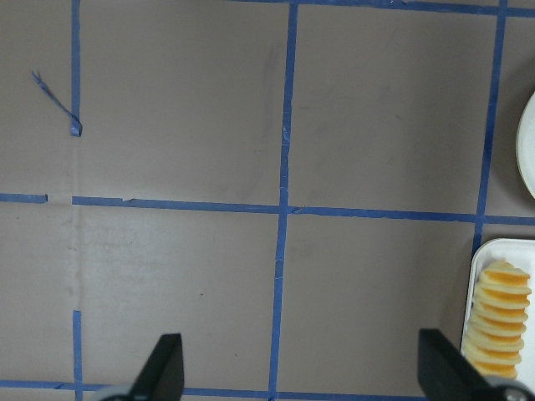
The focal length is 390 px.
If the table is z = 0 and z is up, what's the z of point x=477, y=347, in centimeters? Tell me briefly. It's 3.9 centimetres up.
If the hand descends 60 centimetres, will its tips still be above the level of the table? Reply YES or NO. NO
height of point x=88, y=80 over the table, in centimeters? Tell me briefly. Its height is 0.0 centimetres.
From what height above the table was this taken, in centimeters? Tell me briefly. The camera is at 45.9 centimetres.
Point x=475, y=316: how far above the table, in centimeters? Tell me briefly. It's 3.1 centimetres up.
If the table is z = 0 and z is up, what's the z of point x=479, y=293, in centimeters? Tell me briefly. It's 2.8 centimetres up.
